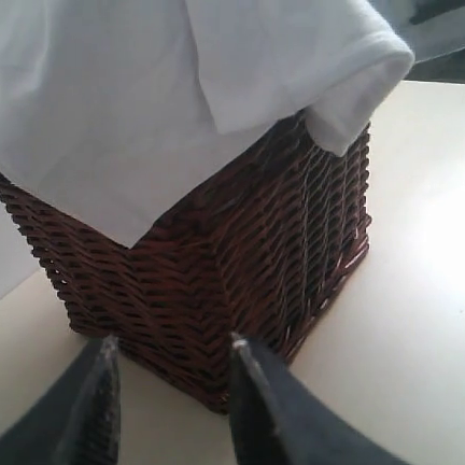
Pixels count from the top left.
- How far is the basket near <234, 280> in front of your fingers, counting only the direction they point?
A. 8.9 inches
B. 14.7 inches
- A.
- In the wrist camera image, what side-to-side and up-down translation aligns the tool tip with the shirt near <145, 97>?
A. 0.4 inches to the left; 1.8 inches down
B. 0.4 inches to the left; 1.8 inches up
- B.
- Left/right offset of the basket near <234, 280> with respect to the end effector?
A. 1.8 inches to the right
B. 1.8 inches to the left
- A.
- Tell me how much farther the gripper must advance to line up with the shirt near <145, 97>.
A. 5.6 inches
B. 3.6 inches
C. 2.3 inches
D. 1.5 inches
- A.
